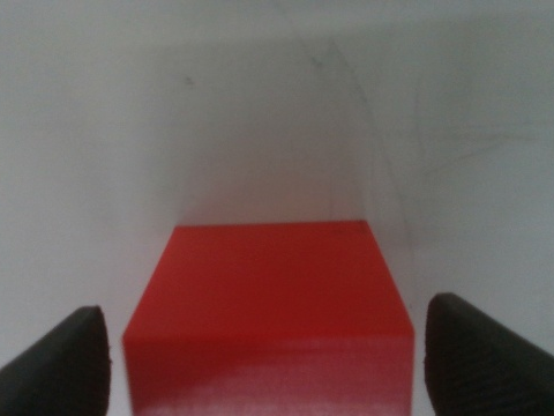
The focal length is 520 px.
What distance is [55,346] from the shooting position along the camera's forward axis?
9.4 cm

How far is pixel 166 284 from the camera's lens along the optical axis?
11.6 centimetres

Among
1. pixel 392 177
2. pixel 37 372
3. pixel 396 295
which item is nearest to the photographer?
pixel 37 372

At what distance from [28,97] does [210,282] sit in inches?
2.51

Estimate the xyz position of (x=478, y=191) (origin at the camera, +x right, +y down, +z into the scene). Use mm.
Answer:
(51, -4, 136)

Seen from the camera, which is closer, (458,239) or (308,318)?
(308,318)

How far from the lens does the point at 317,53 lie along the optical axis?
0.409 ft

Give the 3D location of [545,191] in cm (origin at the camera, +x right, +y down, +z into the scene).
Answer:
(6.8, -0.4, 13.7)

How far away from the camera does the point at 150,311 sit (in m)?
0.107

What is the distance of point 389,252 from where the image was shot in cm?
14.3

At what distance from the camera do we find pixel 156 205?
134 millimetres

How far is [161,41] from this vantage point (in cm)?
12.2

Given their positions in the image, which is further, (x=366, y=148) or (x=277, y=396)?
(x=366, y=148)

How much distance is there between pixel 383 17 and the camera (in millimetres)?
124

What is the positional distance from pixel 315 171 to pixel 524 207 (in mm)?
55

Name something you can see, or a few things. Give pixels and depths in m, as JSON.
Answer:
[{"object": "red cube", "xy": [272, 306], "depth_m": 0.108}]

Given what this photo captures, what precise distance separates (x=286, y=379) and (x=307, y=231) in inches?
1.90

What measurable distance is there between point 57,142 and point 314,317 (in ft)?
0.252
